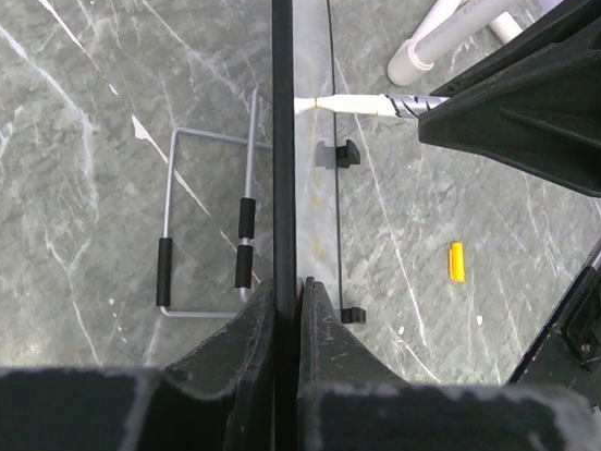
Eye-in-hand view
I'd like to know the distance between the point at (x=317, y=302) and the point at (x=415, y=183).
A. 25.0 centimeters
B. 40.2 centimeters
B
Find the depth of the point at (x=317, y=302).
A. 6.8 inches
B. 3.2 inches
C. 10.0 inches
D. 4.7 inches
D
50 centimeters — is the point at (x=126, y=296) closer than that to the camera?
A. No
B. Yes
B
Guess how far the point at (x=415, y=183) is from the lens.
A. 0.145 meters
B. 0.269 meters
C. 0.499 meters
C
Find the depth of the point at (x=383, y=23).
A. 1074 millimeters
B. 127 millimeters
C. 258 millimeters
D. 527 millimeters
D
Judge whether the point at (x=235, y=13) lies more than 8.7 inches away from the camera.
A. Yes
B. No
A
